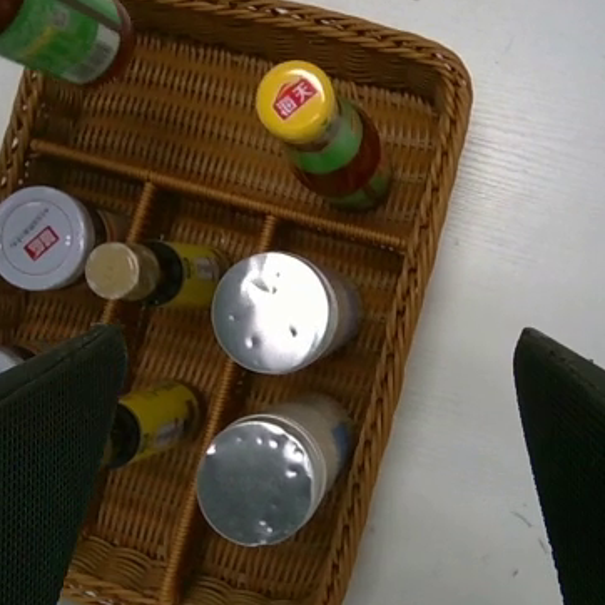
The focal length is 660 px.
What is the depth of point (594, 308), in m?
0.443
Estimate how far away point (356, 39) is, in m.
0.412
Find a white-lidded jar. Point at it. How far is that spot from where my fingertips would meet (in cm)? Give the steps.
Where the fingertips would meet: at (316, 340), depth ≈ 14.9 cm
White-lidded jar: at (45, 233), depth ≈ 38.2 cm
Ahead = object depth - fingertip depth = 38.2 - 14.9 = 23.3 cm
Right of the fingertips ≈ -16.9 cm
Down from the fingertips ≈ -3.7 cm
Straight-line distance = sqrt(ahead^2 + right^2 + down^2) = sqrt(23.3^2 + (-16.9)^2 + (-3.7)^2) = 29.0 cm
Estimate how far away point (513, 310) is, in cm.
44.9
